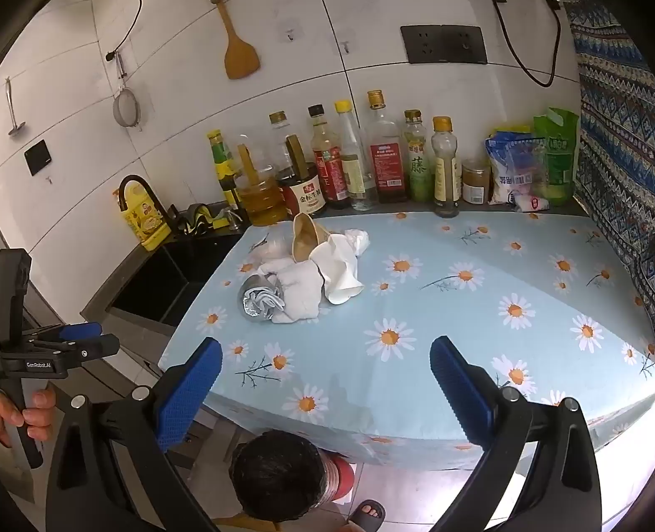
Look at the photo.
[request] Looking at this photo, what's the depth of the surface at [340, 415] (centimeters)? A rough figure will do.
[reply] Around 25 cm.
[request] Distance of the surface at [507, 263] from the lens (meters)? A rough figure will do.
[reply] The camera is 0.34 m from the surface at [507, 263].
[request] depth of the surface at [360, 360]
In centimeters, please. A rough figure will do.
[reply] Roughly 30 cm from the viewpoint.
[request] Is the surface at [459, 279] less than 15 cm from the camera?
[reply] No
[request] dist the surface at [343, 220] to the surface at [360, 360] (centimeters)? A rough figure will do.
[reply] approx 33 cm
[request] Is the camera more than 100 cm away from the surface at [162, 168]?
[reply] No
